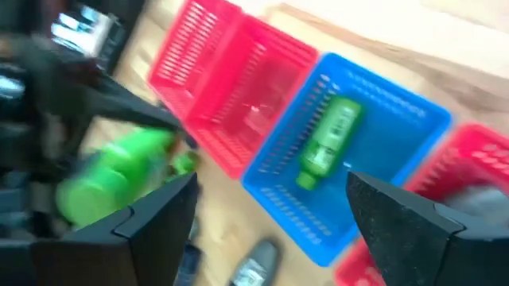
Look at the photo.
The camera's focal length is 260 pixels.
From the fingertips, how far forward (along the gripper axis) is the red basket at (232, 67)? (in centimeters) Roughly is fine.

24 centimeters

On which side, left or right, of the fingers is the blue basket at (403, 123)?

right

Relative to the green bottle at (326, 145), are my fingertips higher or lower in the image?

lower

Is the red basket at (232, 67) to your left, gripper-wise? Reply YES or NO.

YES

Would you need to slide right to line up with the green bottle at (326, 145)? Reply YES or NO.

YES

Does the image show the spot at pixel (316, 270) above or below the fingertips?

below

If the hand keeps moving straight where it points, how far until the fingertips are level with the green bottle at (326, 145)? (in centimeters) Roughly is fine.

14 centimeters

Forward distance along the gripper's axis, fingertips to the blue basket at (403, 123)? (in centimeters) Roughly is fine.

13 centimeters

